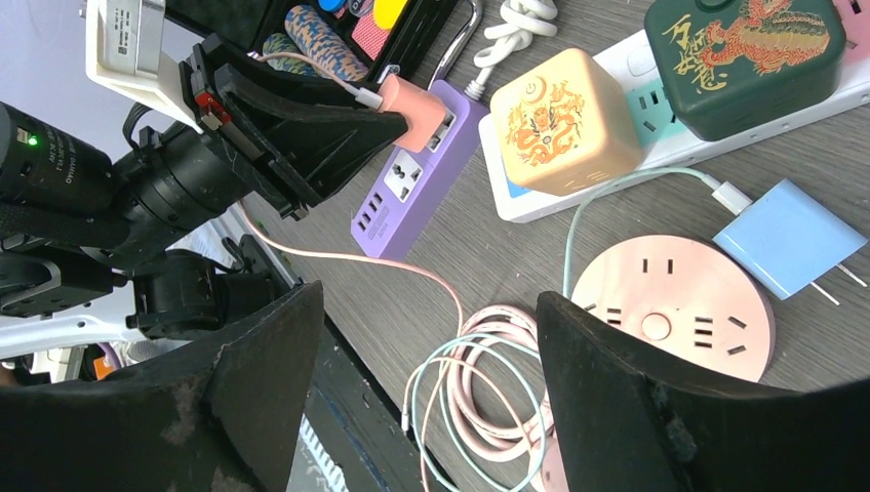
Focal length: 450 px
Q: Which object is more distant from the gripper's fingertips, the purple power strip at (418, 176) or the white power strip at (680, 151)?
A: purple power strip
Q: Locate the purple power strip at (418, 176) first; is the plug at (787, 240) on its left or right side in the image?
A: right
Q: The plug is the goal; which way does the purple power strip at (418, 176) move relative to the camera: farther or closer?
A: closer
